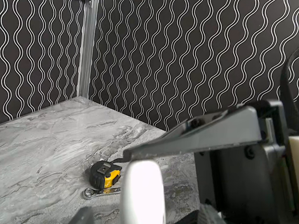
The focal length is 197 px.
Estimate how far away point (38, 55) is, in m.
0.67
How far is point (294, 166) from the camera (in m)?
0.12
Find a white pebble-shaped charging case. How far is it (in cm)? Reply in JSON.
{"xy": [143, 208], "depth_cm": 10.0}
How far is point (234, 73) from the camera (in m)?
0.67
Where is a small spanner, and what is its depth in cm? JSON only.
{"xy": [99, 192], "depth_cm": 43.6}
